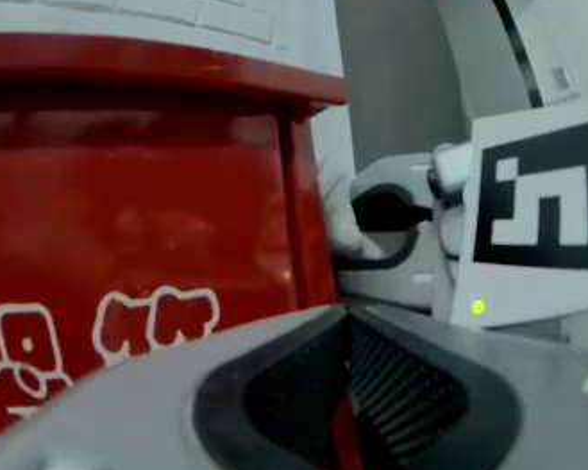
### Estimate the distance between the camera and point (x=372, y=70).
356 millimetres

### Estimate the distance between the camera and point (x=333, y=29).
375 millimetres

### Estimate the distance between the camera and point (x=381, y=84).
369 millimetres

### Estimate the distance between the camera and point (x=365, y=388).
107 millimetres

### Estimate the distance between the camera and point (x=352, y=318).
109 millimetres

